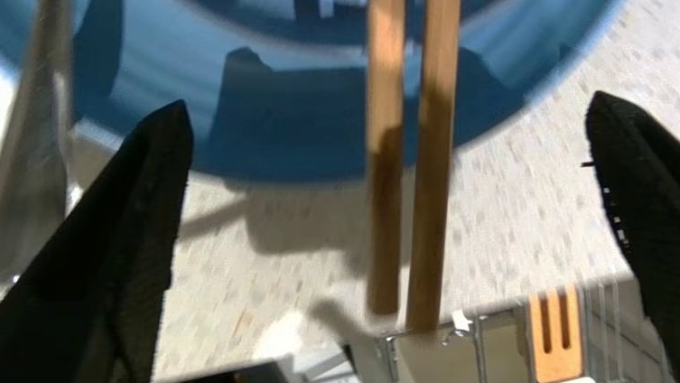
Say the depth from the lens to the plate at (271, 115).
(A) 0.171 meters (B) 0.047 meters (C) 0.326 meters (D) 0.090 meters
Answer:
A
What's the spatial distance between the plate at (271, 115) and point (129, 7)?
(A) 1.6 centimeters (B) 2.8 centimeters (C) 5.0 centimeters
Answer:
C
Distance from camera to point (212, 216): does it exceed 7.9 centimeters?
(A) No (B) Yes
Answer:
B
